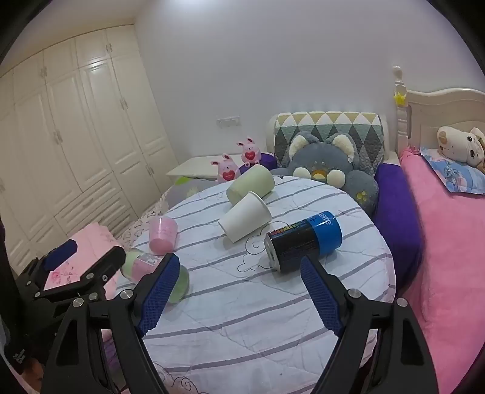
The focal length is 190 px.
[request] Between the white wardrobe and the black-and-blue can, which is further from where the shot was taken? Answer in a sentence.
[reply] Comparing how far the black-and-blue can and the white wardrobe are from the camera, the farther is the white wardrobe.
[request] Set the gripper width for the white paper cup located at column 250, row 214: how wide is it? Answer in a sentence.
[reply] The physical width of the white paper cup located at column 250, row 214 comes out to 0.059 m.
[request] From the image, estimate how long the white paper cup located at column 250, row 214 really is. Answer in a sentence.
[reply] Judging from the image, the white paper cup located at column 250, row 214 is about 0.089 m long.
